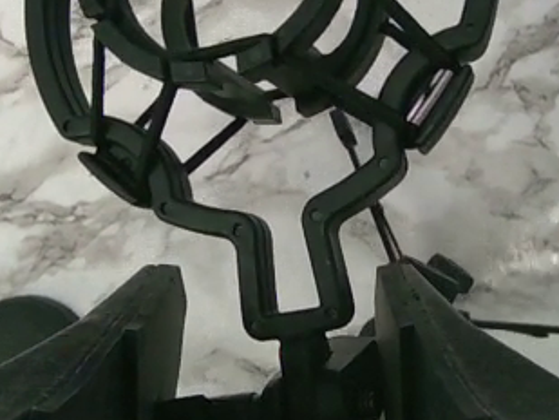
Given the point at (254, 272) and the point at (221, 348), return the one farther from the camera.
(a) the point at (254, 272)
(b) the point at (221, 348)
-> b
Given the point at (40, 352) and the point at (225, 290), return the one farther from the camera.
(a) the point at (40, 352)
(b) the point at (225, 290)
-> b
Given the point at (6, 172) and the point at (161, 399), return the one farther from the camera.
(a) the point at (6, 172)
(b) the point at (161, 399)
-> a
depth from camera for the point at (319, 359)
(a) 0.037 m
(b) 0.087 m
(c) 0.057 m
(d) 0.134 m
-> d
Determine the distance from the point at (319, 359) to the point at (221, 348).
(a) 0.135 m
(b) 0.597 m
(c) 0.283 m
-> c
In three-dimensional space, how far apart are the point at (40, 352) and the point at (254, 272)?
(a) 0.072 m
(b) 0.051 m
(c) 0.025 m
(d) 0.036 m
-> b
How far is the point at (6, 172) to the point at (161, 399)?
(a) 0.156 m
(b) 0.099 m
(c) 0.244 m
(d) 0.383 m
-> d
